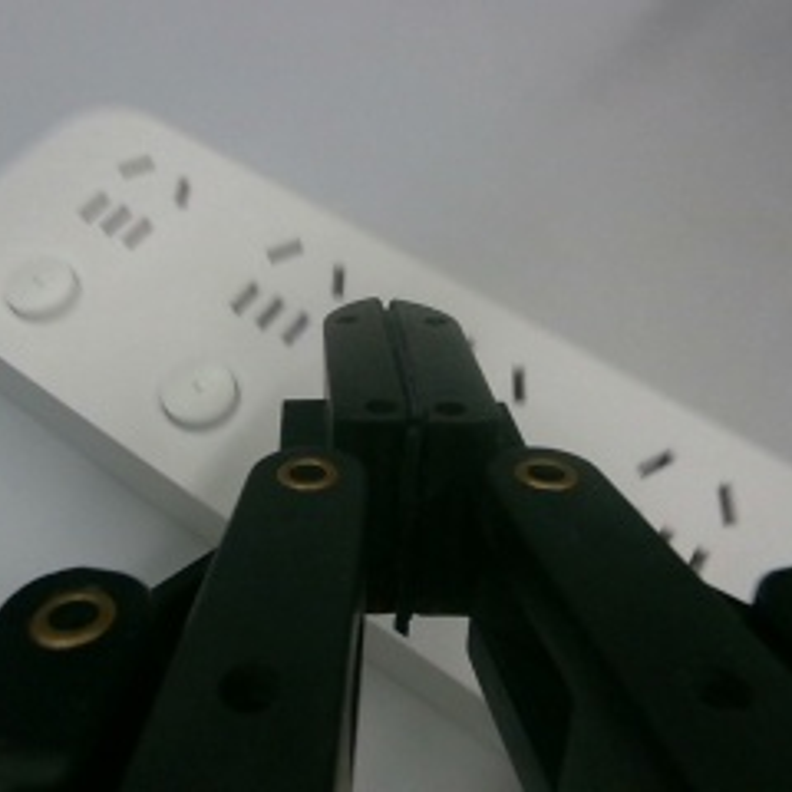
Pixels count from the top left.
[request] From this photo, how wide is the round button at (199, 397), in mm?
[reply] 14 millimeters
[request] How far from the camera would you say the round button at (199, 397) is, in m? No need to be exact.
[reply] 0.14 meters
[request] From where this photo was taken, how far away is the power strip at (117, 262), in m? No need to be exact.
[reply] 0.15 meters
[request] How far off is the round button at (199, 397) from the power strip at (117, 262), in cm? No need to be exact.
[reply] 4 centimeters
